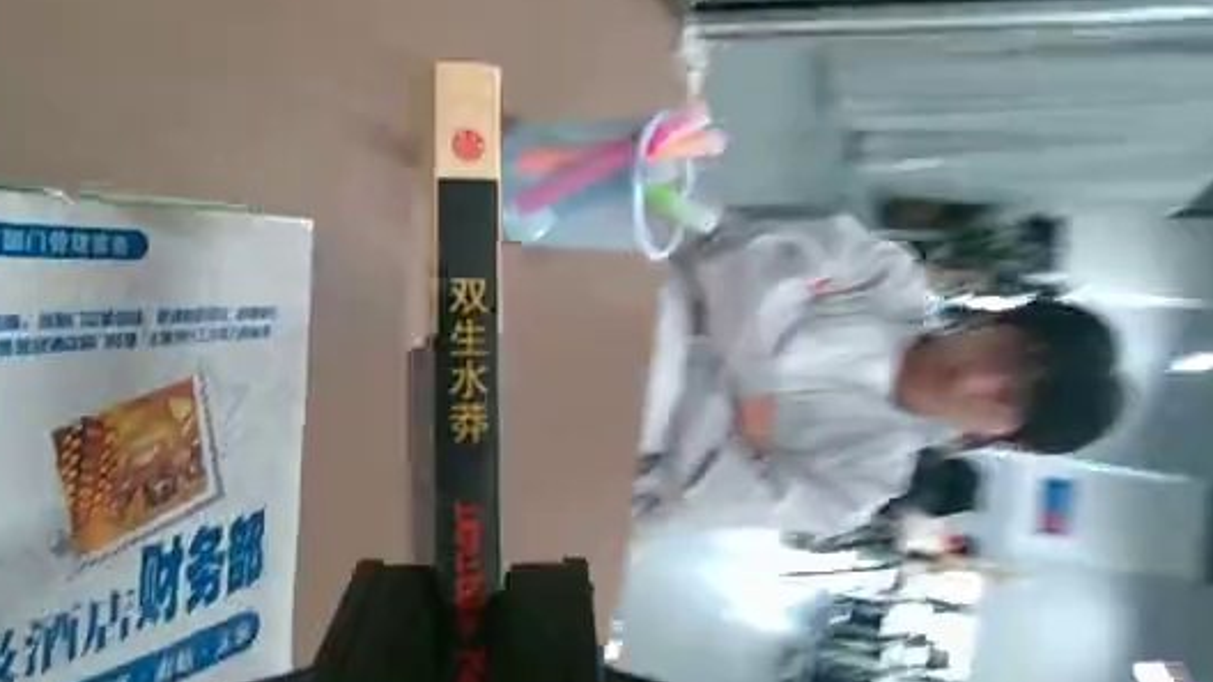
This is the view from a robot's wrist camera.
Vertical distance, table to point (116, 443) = 45 millimetres
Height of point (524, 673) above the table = 232 millimetres
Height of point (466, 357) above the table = 209 millimetres
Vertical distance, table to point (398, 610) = 210 millimetres
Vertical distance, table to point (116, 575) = 45 millimetres
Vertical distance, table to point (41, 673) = 44 millimetres
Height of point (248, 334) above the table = 45 millimetres
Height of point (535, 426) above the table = 0 millimetres
